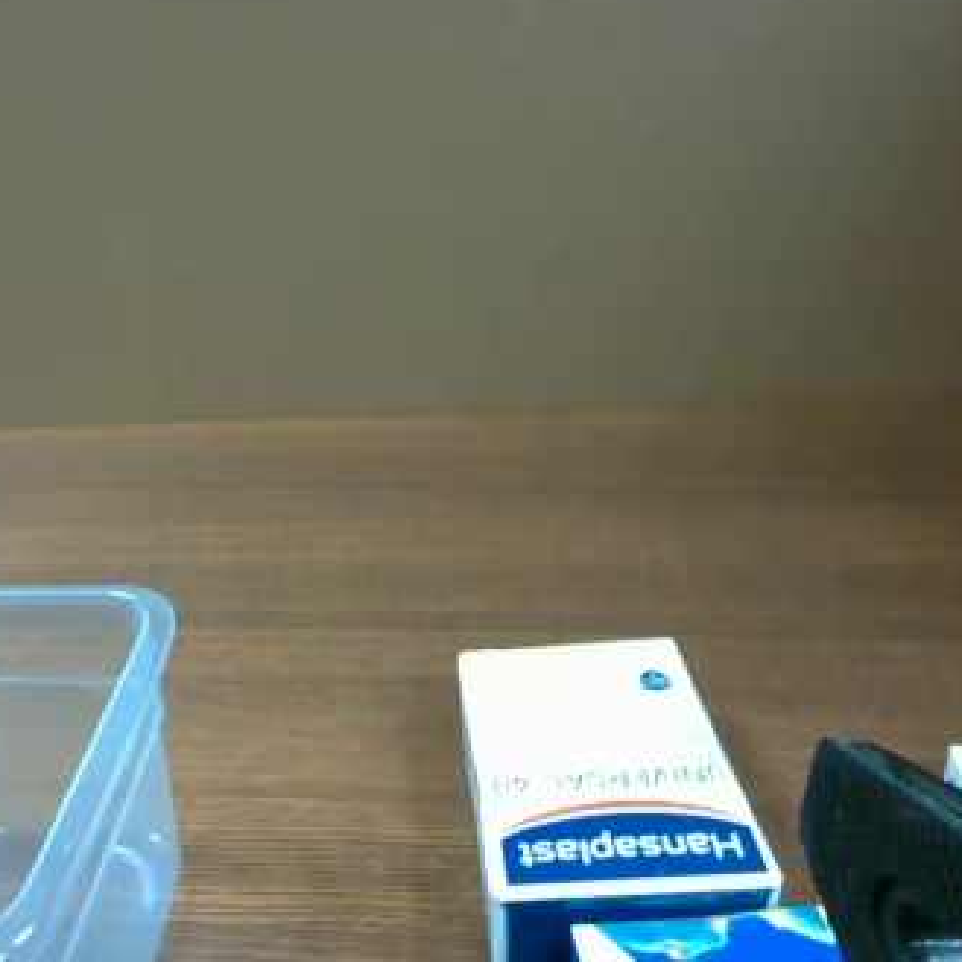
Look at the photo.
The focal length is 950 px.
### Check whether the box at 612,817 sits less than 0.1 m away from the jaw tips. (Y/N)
N

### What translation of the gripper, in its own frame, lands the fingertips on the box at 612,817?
0.070 m right / 0.148 m down / 0.136 m forward

